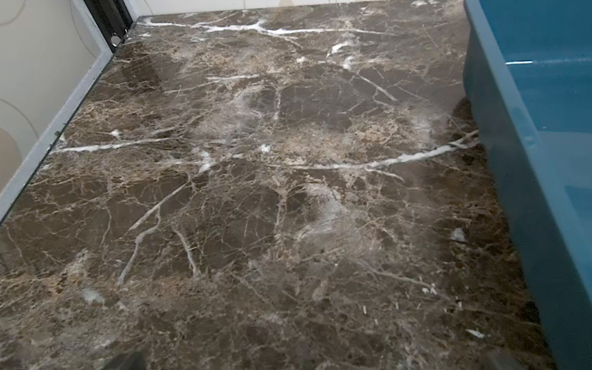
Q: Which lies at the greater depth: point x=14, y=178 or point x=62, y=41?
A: Point x=62, y=41.
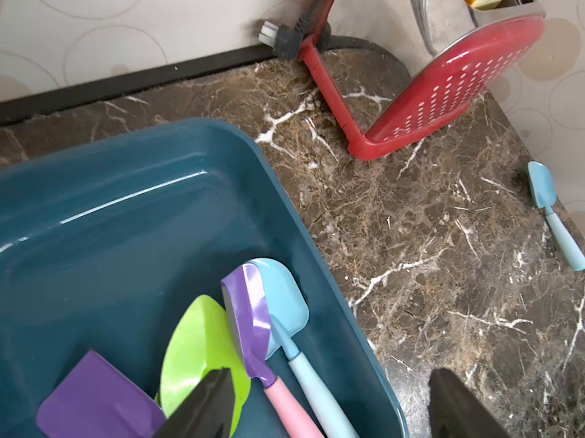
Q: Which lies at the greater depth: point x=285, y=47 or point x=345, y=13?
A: Point x=285, y=47.
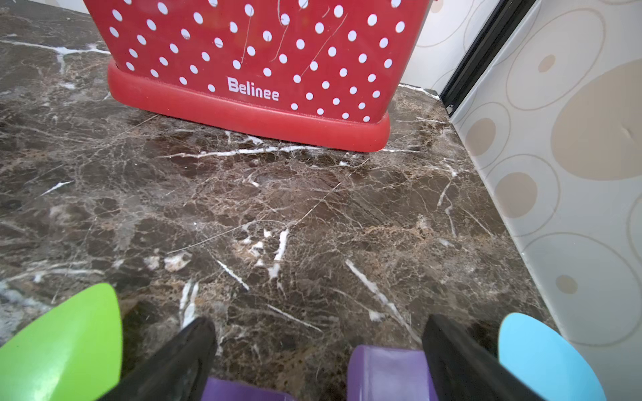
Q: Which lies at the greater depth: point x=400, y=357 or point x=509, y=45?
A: Point x=509, y=45.
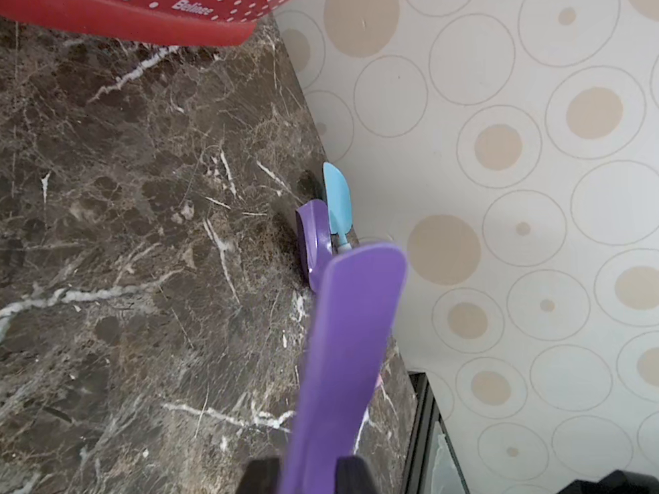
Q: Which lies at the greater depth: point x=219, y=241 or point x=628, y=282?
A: Point x=628, y=282.
